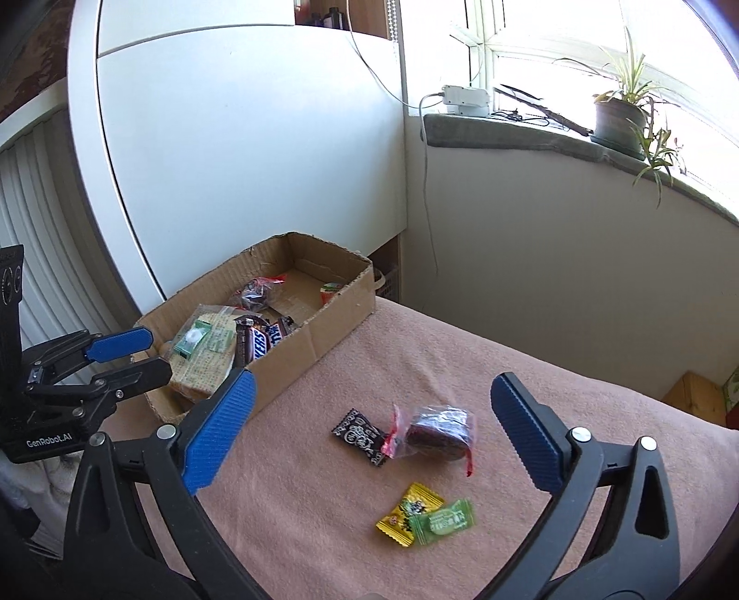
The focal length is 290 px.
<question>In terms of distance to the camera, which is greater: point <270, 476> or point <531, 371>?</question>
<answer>Point <531, 371>.</answer>
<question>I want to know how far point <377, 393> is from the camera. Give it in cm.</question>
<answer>24.1cm.</answer>
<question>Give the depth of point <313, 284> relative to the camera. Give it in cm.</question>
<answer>37.1cm.</answer>
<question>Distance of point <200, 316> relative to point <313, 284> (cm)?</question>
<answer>15.5cm.</answer>
